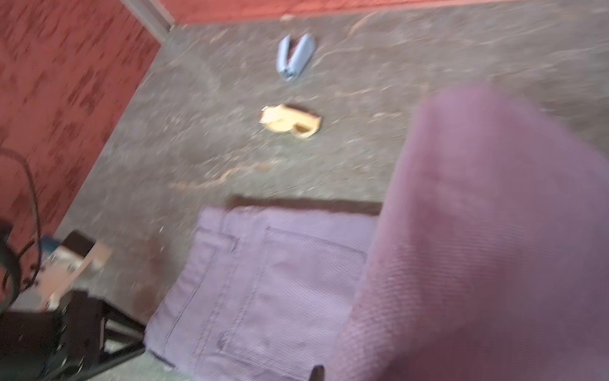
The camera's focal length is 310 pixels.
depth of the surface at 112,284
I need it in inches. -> Estimated at 17.4 in.
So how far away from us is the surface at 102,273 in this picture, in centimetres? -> Around 45.8 cm.
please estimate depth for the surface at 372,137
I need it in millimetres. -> It's roughly 362 mm from the lens.
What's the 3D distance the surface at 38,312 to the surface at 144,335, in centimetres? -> About 9.4 cm apart.
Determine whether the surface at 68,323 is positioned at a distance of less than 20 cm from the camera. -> nope
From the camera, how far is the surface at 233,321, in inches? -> I'd estimate 12.7 in.
